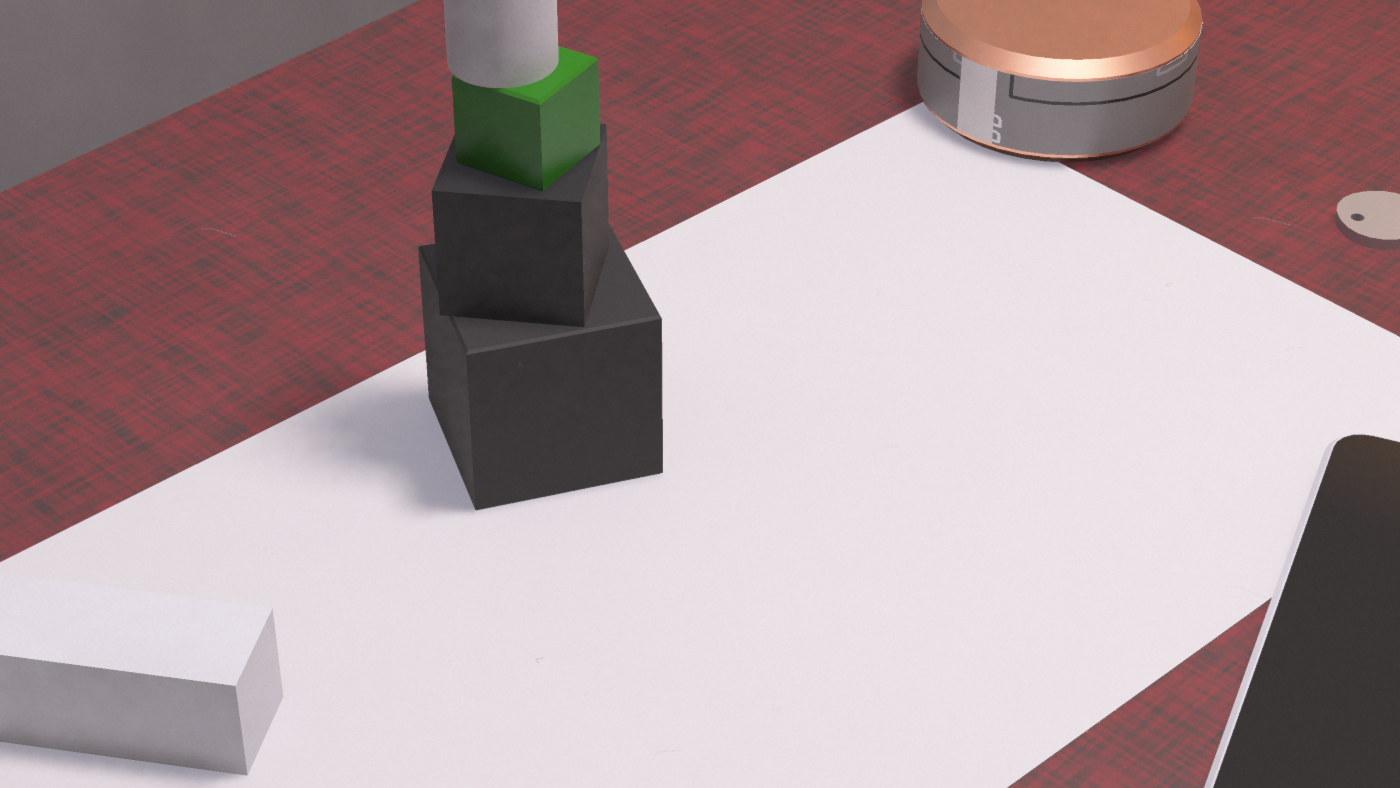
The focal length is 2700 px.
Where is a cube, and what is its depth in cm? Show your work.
Position in the image: (530, 123)
Endpoints: (454, 124), (599, 115)
Size in pixels = √((599 - 454)² + (124 - 115)²) = 145 px
Actual size ≈ 3.5 cm
Depth = focal length · actual size / size in pixels = 2700 · 3.5 / 145 = 65.2 cm
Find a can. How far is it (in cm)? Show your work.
Position in the image: (1059, 73)
Endpoints: (917, 81), (1194, 81)
Size in pixels = 1194 - 917 = 277 px
Actual size ≈ 8.3 cm
Depth = focal length · actual size / size in pixels = 2700 · 8.3 / 277 = 80.9 cm
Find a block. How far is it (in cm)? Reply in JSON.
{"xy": [521, 242], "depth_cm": 64.0}
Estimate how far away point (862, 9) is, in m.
0.885
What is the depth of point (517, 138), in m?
0.629
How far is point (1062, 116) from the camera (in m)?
0.794
